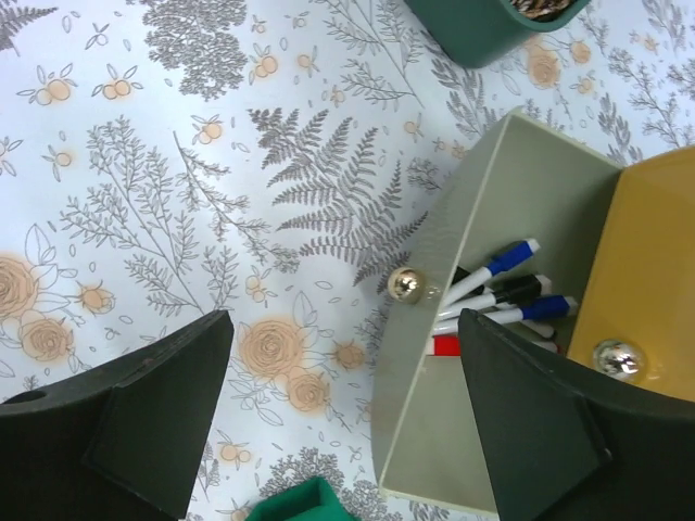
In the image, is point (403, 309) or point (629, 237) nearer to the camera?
point (629, 237)

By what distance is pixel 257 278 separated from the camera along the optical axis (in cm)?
29.4

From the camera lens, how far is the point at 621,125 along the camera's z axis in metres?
0.353

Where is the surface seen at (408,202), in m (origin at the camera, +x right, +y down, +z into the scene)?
(0.045, -0.046, 0.315)

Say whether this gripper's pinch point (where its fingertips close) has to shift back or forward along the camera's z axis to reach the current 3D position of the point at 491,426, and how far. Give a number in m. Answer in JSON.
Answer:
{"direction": "back", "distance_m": 0.033}

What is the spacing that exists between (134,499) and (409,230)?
0.259 meters

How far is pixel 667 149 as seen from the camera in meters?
0.365

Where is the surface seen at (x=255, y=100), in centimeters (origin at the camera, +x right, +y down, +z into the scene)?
(-6.3, -11.2, 28.9)

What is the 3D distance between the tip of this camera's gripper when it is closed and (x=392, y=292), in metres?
0.110

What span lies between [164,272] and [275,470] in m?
0.159

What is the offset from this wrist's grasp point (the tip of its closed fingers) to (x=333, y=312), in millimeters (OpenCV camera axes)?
(-9, 14, 157)

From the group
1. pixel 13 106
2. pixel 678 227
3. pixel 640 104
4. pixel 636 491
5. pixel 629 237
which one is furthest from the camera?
pixel 640 104

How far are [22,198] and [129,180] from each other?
0.063 meters

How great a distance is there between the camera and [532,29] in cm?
23.9

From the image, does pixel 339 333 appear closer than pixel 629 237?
No

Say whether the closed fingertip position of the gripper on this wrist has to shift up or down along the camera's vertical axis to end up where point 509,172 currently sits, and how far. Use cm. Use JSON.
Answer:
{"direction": "up", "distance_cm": 7.7}

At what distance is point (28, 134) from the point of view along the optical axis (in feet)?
0.854

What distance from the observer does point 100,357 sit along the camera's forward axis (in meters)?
0.274

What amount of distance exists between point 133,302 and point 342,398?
0.520ft

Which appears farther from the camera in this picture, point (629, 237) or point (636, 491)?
point (629, 237)

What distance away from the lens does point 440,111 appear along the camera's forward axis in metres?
0.318

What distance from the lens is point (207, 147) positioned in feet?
0.930

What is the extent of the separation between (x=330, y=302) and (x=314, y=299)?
12mm

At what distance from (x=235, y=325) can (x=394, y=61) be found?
22.0cm

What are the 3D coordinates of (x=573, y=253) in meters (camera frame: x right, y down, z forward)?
(0.156, -0.008, 0.293)

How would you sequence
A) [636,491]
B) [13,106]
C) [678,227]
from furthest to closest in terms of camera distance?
[13,106] → [678,227] → [636,491]

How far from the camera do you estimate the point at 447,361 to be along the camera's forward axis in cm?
32.5
